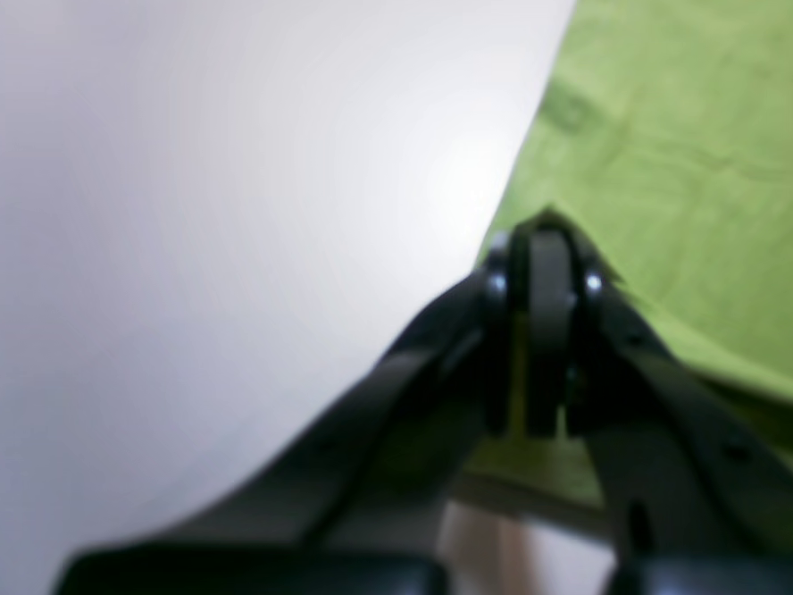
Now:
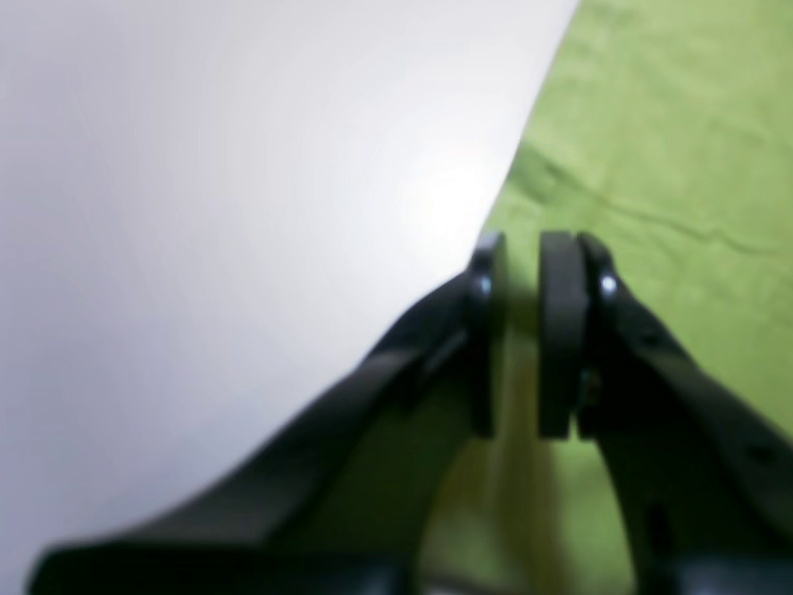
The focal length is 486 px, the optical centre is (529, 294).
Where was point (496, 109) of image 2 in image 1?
[523, 48]
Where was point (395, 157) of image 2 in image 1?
[432, 92]
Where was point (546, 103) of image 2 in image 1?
[570, 41]
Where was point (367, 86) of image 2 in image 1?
[405, 29]
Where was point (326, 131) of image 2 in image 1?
[370, 70]
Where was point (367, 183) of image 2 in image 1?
[408, 115]
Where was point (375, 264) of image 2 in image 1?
[418, 185]
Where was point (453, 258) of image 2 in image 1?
[487, 179]
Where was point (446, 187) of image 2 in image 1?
[479, 117]
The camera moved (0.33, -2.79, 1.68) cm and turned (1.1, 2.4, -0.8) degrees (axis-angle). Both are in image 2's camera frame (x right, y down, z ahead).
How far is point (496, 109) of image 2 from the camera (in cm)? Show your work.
In image 1: (523, 48)
Lens distortion: small
Corrected for the turn = (523, 48) rotated by (-1.1, -2.4, 0.8) degrees = (506, 59)
Parallax in y = 59 - 109 = -50 px
Pixels from centre = 59 - 294 = -235 px
Depth = (focal length * move down - pixels from centre * move ahead) / parallax = (486 * (-2.79) - (-235) * 1.68) / (-50) = (-1355.94 - (-394.8)) / (-50) = -961.14 / (-50) = 19.2 cm
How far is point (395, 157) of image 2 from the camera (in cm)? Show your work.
In image 1: (432, 92)
Lens distortion: small
Corrected for the turn = (432, 92) rotated by (-1.1, -2.4, 0.8) degrees = (414, 100)
Parallax in y = 100 - 157 = -57 px
Pixels from centre = 100 - 294 = -194 px
Depth = (focal length * move down - pixels from centre * move ahead) / parallax = (486 * (-2.79) - (-194) * 1.68) / (-57) = (-1355.94 - (-325.92)) / (-57) = -1030.02 / (-57) = 18.1 cm
